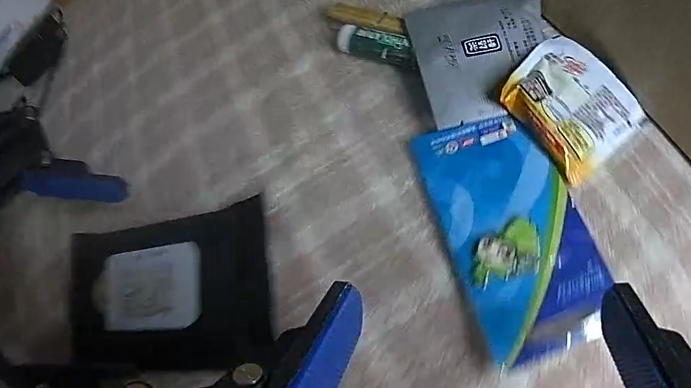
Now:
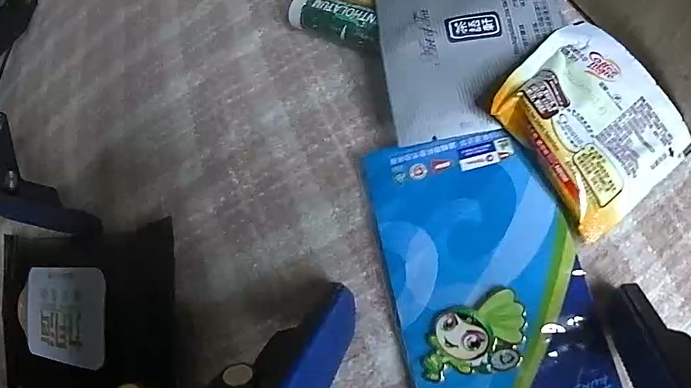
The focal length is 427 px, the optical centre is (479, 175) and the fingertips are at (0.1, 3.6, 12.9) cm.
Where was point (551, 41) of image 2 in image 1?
[537, 51]
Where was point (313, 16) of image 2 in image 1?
[358, 42]
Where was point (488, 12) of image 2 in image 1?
[491, 33]
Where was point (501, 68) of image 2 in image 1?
[503, 72]
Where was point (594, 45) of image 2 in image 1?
[567, 51]
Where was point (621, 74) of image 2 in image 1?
[588, 70]
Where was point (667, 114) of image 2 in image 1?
[623, 96]
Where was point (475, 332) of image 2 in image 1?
[505, 248]
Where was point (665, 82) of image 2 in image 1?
[620, 72]
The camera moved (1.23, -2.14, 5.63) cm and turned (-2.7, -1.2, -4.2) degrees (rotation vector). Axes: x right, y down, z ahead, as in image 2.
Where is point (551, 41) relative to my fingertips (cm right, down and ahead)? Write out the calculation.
Same point in image 1: (537, 51)
Lens distortion: small
With the camera's turn undone = (537, 51) rotated by (2.7, 1.2, 4.2) degrees = (557, 33)
Parallax in y = 33 − 41 = -8 px, too small to triangulate
Depth by eye ≈ 13.5 cm
Right of the camera ≈ 2.4 cm
Down from the camera ≈ -4.5 cm
Offset = (right, down, depth) − fingertips = (2.4, -4.5, 13.5) − (0.1, 3.6, 12.9) = (2.3, -8.1, 0.6) cm
Between the fingers? no
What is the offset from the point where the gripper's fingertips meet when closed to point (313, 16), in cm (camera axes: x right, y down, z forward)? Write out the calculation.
Same point in image 1: (358, 42)
Lens distortion: too large to triangulate
Depth by eye ≈ 14.7 cm
Right of the camera ≈ -6.4 cm
Down from the camera ≈ -6.1 cm
Offset = (right, down, depth) − fingertips = (-6.4, -6.1, 14.7) − (0.1, 3.6, 12.9) = (-6.5, -9.7, 1.8) cm
Between the fingers? no
